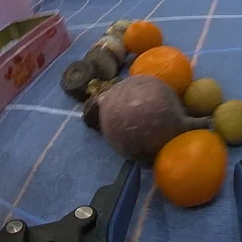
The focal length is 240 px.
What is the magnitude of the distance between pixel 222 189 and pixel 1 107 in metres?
0.23

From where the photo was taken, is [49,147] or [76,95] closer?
[49,147]

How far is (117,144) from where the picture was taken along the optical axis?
124mm

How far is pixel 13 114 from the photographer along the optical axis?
0.23 m

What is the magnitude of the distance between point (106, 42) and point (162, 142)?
137 mm

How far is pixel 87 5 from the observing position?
457 millimetres

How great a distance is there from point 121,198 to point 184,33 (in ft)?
0.72

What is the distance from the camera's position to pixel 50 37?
289 mm

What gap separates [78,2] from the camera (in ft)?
1.58

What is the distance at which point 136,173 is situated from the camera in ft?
0.36

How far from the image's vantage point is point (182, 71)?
0.16 m

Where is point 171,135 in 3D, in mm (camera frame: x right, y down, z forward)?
(25, 8, 120)

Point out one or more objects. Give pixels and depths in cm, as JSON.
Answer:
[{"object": "purple fruit", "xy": [139, 119], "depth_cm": 11.6}]

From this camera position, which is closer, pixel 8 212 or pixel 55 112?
pixel 8 212

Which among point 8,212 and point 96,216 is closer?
point 96,216

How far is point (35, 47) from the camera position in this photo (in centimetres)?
27.4

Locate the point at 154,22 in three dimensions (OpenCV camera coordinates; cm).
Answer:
(4.0, -12.9, 30.0)

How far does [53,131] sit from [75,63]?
65 millimetres
